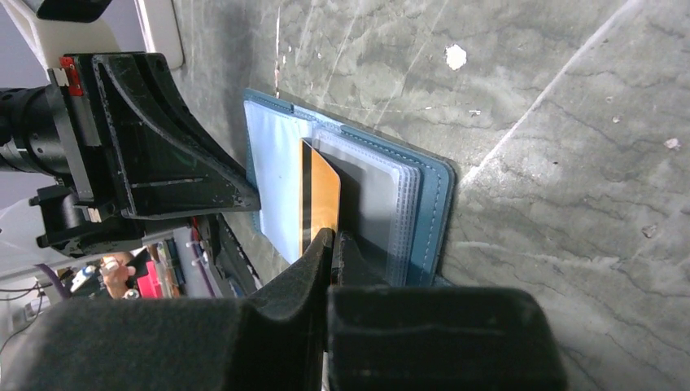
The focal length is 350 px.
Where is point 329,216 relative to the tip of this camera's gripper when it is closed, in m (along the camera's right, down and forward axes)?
(-0.004, -0.009, 0.008)

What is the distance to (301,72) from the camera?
175 mm

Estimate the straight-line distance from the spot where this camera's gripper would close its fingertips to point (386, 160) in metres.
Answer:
0.043

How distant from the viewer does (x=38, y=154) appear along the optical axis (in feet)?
0.709

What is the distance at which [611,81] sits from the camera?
0.238 feet

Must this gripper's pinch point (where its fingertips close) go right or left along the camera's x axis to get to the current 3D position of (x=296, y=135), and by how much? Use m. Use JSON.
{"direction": "left", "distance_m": 0.022}

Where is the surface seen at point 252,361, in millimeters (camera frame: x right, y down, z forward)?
(-11, 18, 39)

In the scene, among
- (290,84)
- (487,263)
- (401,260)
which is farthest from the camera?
(290,84)

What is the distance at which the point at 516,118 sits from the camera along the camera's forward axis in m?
0.091

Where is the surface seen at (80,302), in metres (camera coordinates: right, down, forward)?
(-0.027, 0.011, 0.035)

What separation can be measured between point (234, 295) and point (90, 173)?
0.725 ft

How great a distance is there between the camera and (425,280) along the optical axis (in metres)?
0.125

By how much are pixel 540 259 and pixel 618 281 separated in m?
0.018

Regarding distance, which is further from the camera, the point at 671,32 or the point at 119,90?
the point at 119,90

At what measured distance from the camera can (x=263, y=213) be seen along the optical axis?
0.234m

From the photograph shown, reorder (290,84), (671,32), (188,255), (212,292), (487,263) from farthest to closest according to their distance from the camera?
1. (188,255)
2. (212,292)
3. (290,84)
4. (487,263)
5. (671,32)

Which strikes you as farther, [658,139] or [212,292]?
[212,292]

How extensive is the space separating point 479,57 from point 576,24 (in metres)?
0.024

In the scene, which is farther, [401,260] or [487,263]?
[401,260]

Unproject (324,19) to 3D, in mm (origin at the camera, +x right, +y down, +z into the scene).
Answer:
(-12, -74, 150)

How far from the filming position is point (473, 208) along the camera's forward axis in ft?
0.354

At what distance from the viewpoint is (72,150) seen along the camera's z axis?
0.664 feet

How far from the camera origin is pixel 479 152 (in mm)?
102

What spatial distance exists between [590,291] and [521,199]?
0.089 ft

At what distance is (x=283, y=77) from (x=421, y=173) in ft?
0.363

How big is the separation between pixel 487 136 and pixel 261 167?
150mm

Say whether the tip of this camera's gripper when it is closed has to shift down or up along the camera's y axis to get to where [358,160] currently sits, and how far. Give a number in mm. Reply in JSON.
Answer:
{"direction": "up", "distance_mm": 32}
